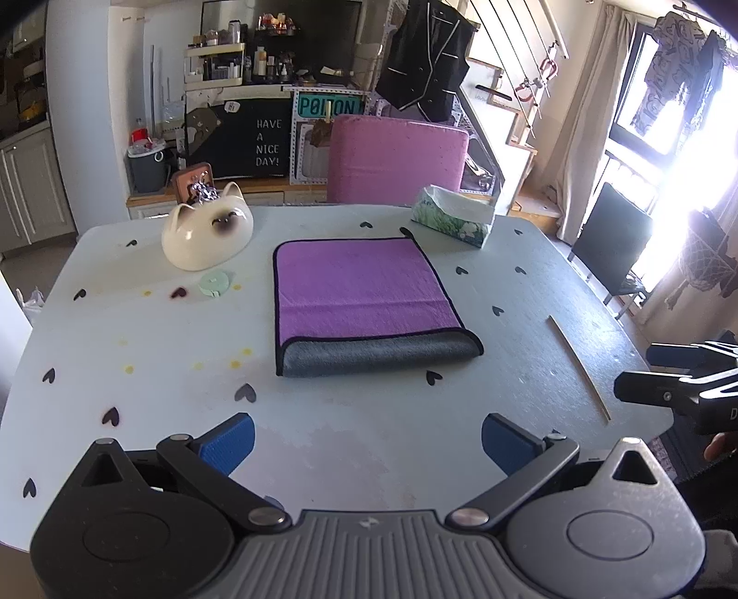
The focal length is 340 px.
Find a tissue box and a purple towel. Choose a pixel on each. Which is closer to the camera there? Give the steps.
Tissue box: pixel (460, 217), depth ≈ 68.6 cm
Purple towel: pixel (357, 304), depth ≈ 54.2 cm
Depths: 54.2 < 68.6
Answer: purple towel
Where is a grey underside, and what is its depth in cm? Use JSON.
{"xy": [306, 358], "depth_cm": 43.9}
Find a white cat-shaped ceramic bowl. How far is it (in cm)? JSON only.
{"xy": [201, 236], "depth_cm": 50.7}
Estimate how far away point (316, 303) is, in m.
0.53
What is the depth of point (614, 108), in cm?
168.8
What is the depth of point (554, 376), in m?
0.51
